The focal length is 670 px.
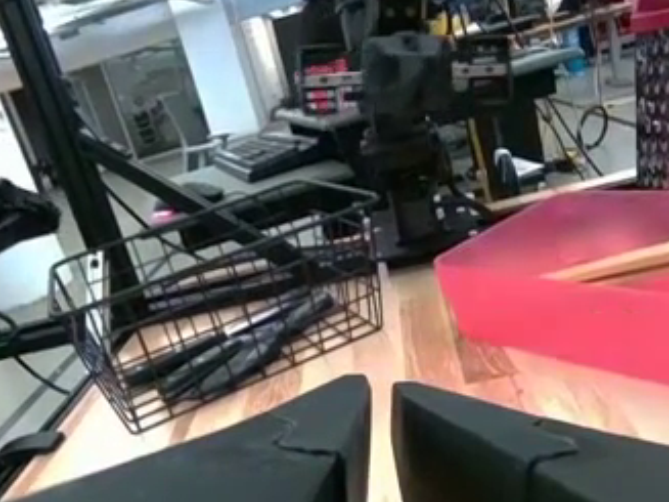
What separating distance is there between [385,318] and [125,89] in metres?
4.871

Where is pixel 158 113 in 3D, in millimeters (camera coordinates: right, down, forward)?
(-1334, -1033, 5074)

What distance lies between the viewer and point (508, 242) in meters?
0.602

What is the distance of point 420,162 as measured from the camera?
2.424ft

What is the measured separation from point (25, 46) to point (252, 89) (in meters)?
4.553

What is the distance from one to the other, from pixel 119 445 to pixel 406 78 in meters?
0.374

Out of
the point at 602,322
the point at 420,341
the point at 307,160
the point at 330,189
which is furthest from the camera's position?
the point at 307,160

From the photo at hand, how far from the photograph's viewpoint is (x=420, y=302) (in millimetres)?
654

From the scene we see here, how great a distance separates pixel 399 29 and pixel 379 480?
0.388 meters

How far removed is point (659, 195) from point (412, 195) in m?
0.266

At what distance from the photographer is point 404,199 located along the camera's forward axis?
0.759 metres

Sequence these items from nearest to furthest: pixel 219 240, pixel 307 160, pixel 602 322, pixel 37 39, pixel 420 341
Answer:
pixel 602 322 < pixel 420 341 < pixel 37 39 < pixel 219 240 < pixel 307 160

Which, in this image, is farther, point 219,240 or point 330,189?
point 330,189

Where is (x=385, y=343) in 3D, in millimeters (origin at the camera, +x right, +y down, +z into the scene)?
(45, 82, 583)

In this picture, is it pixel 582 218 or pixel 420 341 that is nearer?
pixel 420 341

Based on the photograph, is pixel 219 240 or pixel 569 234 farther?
pixel 219 240

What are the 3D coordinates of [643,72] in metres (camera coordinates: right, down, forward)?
(0.286, -0.164, 0.624)

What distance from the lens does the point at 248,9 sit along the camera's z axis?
512.7cm

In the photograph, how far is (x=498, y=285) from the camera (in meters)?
0.500

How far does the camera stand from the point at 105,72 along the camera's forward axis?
5.008 m

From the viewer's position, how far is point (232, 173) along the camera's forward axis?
4.314 feet

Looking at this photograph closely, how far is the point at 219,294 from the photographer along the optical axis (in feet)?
2.633

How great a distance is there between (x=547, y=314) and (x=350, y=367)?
17.0cm
